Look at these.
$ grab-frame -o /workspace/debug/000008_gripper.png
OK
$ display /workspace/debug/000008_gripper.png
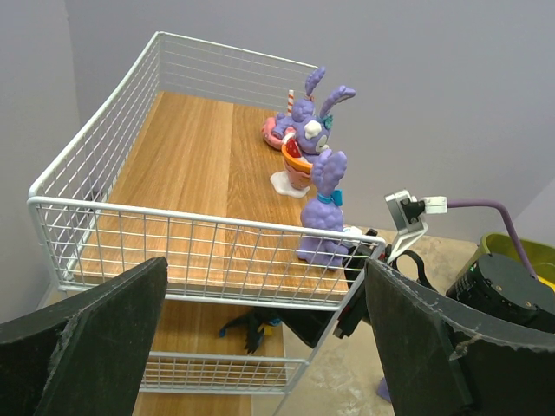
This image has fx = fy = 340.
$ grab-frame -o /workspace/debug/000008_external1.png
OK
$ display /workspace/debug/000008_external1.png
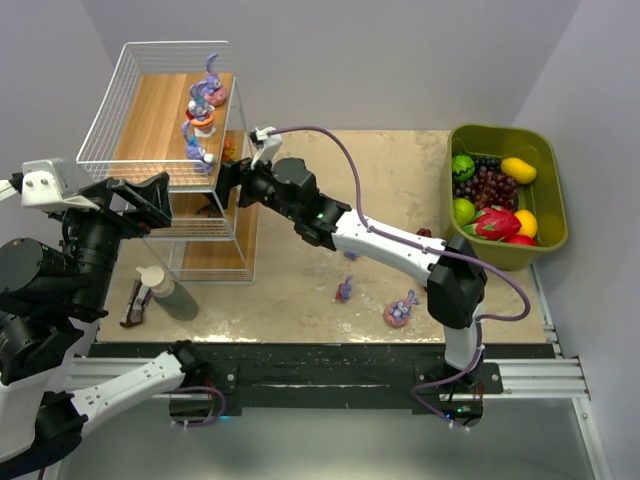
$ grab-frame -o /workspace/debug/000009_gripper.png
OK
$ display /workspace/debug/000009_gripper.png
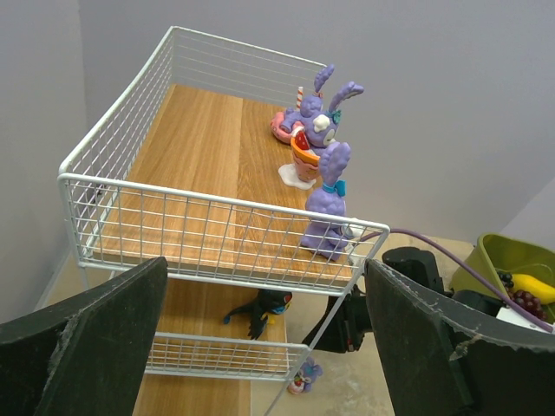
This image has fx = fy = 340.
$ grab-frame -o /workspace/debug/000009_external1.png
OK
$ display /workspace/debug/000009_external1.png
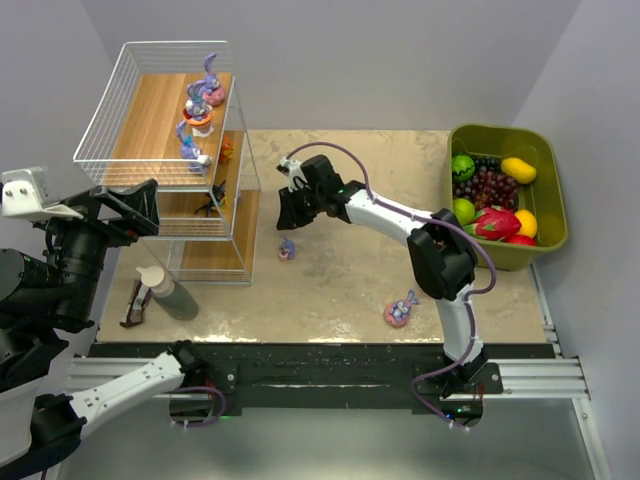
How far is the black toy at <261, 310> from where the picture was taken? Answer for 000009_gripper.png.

Estimated at 38.0cm.

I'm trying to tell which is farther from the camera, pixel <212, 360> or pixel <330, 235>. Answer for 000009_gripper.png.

Pixel <212, 360> is deeper.

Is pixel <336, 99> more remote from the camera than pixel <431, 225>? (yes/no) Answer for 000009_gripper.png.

no

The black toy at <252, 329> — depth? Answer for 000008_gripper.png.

Somewhere near 36.6cm.

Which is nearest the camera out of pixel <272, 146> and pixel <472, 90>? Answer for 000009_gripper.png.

Looks like pixel <272, 146>.

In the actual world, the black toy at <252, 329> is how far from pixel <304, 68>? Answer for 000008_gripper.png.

Estimated: 33.3cm.

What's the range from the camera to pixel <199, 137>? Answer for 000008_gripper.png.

Roughly 36.7cm.

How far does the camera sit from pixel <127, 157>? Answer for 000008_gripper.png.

I'd estimate 31.8cm.

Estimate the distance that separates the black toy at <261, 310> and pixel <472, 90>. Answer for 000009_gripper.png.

Roughly 68.3cm.

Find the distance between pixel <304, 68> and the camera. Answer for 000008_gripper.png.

About 44.5cm.

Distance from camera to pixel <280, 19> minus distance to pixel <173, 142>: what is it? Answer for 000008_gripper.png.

26.4cm farther.

